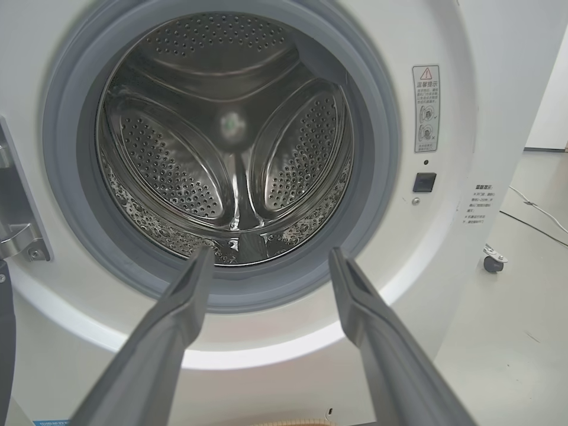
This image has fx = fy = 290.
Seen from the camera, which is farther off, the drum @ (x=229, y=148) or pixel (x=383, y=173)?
It would be the drum @ (x=229, y=148).

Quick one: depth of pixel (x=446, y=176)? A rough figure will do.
Roughly 29 cm.

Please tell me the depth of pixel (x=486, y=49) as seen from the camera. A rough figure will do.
23 cm or so.

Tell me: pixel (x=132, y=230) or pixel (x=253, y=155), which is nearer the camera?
Pixel (x=132, y=230) is nearer.

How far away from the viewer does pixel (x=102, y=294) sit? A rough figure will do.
I'd estimate 29 cm.

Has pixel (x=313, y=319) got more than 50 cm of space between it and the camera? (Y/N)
N

